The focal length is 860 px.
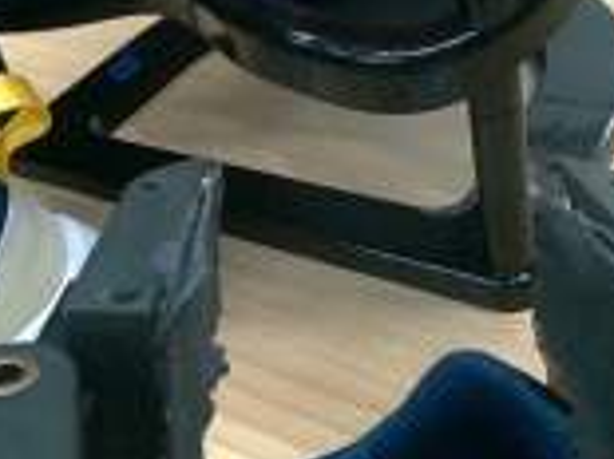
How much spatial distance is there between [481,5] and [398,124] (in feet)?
0.517

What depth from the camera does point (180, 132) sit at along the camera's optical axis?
0.416 m

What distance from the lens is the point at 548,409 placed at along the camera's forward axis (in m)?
0.121

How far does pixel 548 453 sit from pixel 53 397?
71 mm

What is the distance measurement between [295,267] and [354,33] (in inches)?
4.48

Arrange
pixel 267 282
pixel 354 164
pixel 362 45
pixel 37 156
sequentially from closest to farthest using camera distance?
pixel 362 45, pixel 267 282, pixel 354 164, pixel 37 156

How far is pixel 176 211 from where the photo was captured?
3.55 inches

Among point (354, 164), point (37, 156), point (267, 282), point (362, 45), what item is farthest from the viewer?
point (37, 156)

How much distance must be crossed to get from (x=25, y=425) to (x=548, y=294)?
2.64 inches

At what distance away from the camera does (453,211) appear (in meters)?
0.315

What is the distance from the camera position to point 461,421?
0.148 meters

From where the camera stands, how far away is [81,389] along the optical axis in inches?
2.92

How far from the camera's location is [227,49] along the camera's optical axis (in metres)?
0.271

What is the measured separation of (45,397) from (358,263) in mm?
251

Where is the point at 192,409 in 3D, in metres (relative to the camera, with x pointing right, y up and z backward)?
(-0.011, -0.017, -0.084)

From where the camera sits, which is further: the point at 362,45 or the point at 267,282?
the point at 267,282

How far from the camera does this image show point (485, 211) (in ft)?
0.894

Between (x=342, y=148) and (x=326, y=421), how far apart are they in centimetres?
14.3

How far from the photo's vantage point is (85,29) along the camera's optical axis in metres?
0.525

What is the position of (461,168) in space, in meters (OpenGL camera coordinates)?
(0.063, 0.025, -0.351)

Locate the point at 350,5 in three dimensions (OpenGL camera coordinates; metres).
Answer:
(0.013, 0.066, -0.251)

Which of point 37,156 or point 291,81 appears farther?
point 37,156
